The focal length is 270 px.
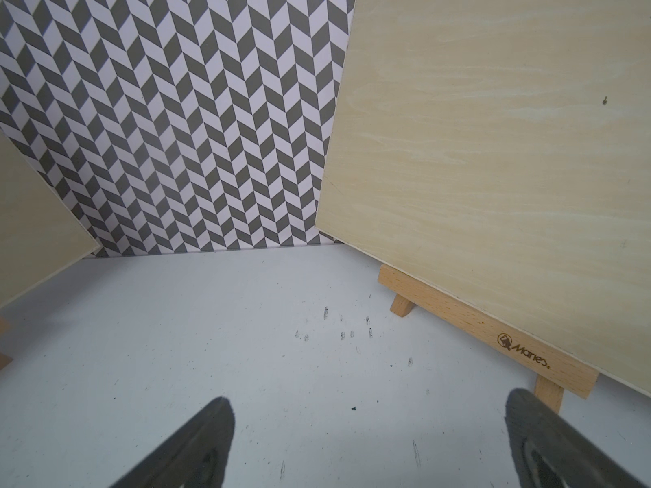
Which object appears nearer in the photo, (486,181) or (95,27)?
(486,181)

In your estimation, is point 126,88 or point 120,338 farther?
point 126,88

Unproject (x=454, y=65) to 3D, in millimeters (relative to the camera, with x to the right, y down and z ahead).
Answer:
(115, -147, 238)

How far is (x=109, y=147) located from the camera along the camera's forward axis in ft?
1.524

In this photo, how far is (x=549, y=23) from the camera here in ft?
0.611

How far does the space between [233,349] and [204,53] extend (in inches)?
14.66

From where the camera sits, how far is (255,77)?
40.8 cm

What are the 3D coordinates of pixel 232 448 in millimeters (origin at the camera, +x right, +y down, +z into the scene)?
(-70, 144, 207)

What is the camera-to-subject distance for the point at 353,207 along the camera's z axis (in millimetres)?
342

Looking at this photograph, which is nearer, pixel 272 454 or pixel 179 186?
pixel 272 454

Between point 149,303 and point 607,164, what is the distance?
472 mm

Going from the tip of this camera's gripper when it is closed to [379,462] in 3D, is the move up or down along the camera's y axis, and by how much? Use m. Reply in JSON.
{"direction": "down", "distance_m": 0.092}

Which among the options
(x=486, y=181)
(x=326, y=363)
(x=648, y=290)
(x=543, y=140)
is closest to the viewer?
(x=648, y=290)

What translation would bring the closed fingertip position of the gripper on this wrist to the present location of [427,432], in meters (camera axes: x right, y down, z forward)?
(0.067, 0.081, 0.108)

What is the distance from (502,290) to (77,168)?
2.066ft

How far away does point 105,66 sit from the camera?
0.411m

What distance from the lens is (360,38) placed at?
0.322m

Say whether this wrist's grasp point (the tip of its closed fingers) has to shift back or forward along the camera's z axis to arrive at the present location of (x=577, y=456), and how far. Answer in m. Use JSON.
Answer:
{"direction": "back", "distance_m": 0.035}

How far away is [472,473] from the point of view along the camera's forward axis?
0.175 m

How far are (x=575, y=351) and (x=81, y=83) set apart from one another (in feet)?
2.127

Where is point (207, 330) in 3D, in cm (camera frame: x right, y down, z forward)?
(-13.1, 9.2, 31.5)

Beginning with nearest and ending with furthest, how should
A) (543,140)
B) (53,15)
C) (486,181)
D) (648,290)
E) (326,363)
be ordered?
(648,290) → (543,140) → (486,181) → (326,363) → (53,15)

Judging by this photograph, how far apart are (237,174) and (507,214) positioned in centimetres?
40.6

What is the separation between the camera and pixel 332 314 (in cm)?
31.7

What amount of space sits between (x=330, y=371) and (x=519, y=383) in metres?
0.166

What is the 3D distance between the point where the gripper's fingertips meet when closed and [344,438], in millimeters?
140

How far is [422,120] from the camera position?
26.4cm
